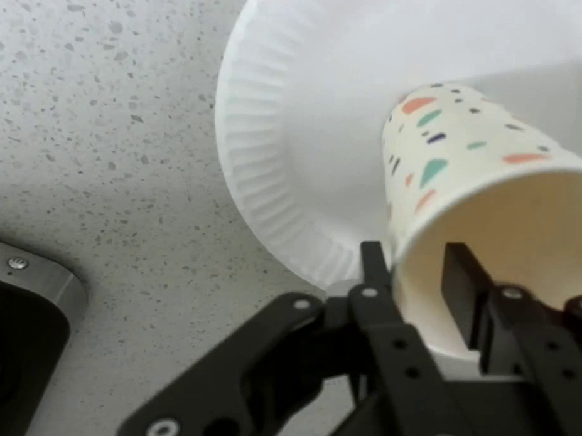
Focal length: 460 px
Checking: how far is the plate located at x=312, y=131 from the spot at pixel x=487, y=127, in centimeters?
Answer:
about 10.2 cm
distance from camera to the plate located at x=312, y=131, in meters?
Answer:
about 0.237 m
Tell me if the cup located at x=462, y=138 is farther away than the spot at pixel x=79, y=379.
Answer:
no
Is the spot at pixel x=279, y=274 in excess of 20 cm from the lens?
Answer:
yes
